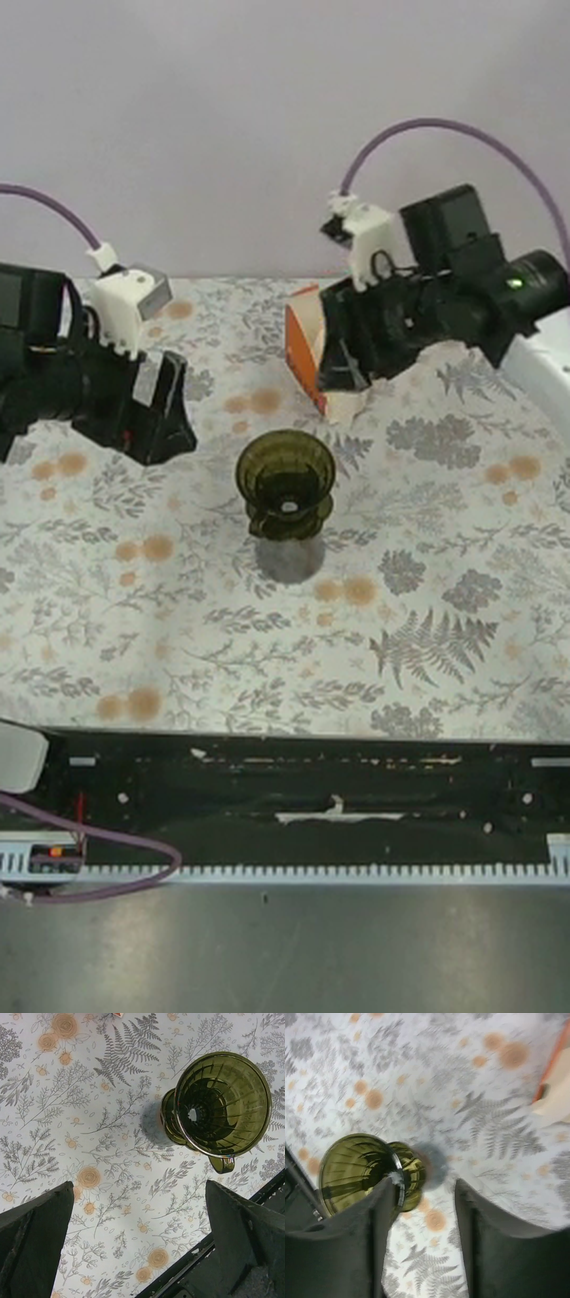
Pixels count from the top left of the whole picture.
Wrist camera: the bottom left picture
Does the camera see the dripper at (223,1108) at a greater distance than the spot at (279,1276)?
yes

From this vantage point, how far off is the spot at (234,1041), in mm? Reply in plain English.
The spot at (234,1041) lies at roughly 455mm from the camera.

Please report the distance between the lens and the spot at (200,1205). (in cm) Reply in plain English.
The spot at (200,1205) is at a depth of 45.3cm.

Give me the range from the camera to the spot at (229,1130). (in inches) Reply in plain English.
From where the picture was taken, the spot at (229,1130) is about 11.0in away.

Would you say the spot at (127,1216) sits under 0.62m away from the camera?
yes

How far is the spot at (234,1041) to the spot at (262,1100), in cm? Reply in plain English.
The Euclidean distance from the spot at (234,1041) to the spot at (262,1100) measures 27.2cm.

